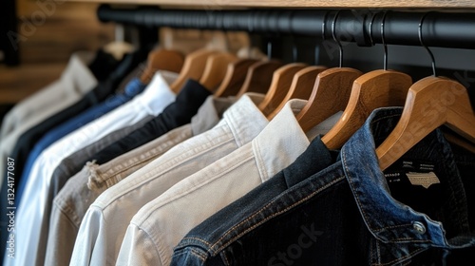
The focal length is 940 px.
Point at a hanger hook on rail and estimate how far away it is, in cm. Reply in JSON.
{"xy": [427, 47], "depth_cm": 127.6}
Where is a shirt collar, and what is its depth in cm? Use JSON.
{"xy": [280, 140], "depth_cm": 132.8}
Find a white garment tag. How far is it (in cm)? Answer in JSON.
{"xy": [423, 179], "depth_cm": 133.5}
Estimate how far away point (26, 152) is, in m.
1.846
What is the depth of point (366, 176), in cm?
123.1
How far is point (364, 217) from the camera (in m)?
1.247
